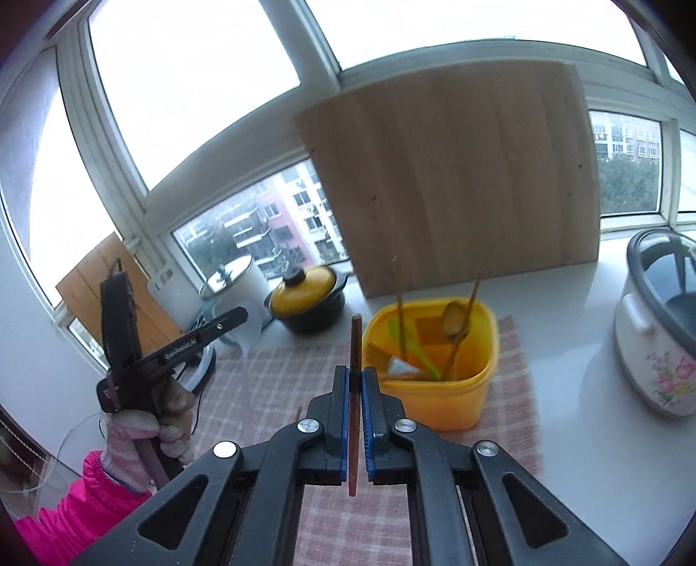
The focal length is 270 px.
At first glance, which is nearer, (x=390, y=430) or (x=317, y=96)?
(x=390, y=430)

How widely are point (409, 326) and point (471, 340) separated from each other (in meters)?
0.080

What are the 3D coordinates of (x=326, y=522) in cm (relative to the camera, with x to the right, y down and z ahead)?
(-3.1, 28.3, 25.8)

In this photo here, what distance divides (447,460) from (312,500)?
33.0cm

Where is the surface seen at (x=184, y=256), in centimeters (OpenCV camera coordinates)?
(-56.7, -15.7, 77.9)

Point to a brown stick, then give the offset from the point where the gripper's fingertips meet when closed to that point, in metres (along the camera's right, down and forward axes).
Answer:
(355, 344), offset (0.001, -0.018, -0.012)

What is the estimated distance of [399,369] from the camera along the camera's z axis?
29.6 centimetres

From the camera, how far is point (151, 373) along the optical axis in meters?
0.167

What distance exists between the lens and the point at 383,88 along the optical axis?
337 mm

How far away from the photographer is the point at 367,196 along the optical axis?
1.520 ft

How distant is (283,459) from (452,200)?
1.538ft

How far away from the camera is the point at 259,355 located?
0.572 metres

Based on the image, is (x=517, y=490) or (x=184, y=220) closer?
(x=517, y=490)

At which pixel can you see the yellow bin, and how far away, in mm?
[440,405], 245 mm

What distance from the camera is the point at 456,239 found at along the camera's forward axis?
465mm

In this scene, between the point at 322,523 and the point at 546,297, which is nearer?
the point at 322,523

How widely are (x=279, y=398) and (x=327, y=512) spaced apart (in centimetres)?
23.3

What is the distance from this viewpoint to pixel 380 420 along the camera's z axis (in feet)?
0.269

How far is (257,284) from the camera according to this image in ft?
2.031
